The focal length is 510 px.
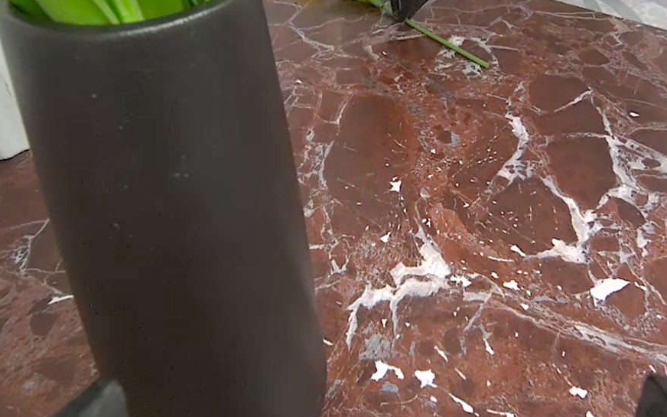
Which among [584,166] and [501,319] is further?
[584,166]

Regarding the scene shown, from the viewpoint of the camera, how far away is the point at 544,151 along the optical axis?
16.43 inches

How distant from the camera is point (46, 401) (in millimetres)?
301

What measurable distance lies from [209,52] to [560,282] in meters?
0.28

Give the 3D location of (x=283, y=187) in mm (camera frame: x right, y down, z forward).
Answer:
(-17, -8, 181)

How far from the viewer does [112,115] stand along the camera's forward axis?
0.13 metres

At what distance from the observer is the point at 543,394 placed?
0.940 feet

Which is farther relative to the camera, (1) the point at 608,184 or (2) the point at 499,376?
(1) the point at 608,184

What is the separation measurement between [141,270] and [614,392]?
25.2 centimetres

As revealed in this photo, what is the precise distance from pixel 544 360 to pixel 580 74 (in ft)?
1.04

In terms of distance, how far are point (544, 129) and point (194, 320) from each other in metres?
0.36

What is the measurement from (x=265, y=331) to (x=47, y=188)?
0.281ft

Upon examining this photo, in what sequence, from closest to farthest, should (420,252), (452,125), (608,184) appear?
(420,252) < (608,184) < (452,125)

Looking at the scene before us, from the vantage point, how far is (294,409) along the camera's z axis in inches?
9.53

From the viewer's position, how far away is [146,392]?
0.20 meters

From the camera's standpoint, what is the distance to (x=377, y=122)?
1.486ft

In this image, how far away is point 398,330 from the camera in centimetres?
31.7

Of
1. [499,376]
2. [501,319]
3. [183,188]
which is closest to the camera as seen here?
[183,188]

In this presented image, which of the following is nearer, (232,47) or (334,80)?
(232,47)

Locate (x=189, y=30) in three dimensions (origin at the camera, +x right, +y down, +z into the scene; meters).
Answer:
(-0.036, -0.043, 0.129)

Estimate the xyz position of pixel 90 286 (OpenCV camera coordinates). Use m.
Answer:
(-0.075, 0.021, 0.176)

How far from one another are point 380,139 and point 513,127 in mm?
120

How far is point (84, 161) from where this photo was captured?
0.14 meters
